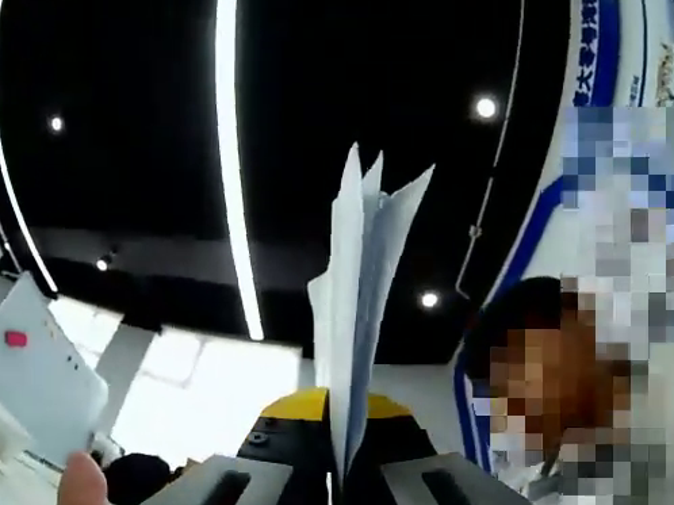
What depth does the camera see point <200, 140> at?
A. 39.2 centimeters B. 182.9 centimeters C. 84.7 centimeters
B
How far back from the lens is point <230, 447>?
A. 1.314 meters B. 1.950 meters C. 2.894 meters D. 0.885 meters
B
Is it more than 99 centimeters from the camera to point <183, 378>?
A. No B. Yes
B
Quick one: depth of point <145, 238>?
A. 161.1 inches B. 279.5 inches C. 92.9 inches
C
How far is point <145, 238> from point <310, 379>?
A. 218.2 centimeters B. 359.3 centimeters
A
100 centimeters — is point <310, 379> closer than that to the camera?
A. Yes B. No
B
